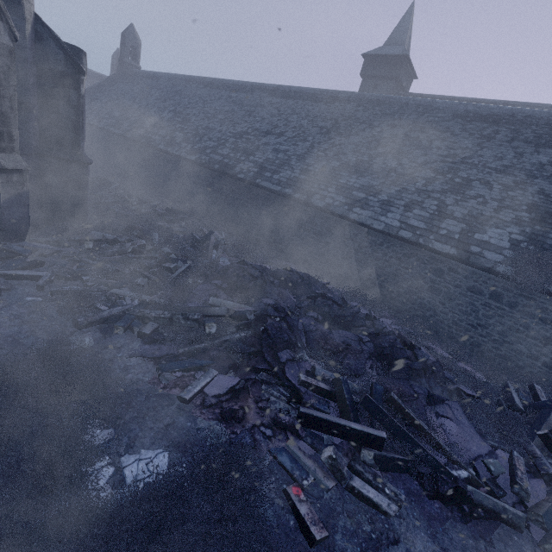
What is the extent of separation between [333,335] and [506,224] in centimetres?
727

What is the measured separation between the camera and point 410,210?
34.1ft

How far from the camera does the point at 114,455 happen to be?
3465 millimetres

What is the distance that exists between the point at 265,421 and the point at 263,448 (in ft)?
1.28

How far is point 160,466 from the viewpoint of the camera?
3557mm

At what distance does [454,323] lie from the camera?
9336 mm

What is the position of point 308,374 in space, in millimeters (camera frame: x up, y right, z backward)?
(-1905, 624, -5324)

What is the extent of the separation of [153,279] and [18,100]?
6263 mm

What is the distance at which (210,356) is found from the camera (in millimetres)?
5441

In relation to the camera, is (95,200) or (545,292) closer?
(545,292)

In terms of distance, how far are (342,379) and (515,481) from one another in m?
3.04

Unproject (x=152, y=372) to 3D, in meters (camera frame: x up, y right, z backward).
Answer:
(-1.72, -2.21, -4.93)

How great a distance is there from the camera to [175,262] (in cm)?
848

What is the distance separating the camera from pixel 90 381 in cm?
391

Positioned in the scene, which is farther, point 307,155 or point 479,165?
point 307,155

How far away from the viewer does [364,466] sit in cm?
426

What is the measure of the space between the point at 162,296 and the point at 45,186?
20.0 feet

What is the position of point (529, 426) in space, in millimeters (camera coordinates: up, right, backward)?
(-3327, 5596, -6102)

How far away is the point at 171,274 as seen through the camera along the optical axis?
7828 millimetres

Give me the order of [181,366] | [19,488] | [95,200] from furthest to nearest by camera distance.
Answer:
1. [95,200]
2. [181,366]
3. [19,488]

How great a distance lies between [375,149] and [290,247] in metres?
6.07

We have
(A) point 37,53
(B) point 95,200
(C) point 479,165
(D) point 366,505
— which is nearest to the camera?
(D) point 366,505
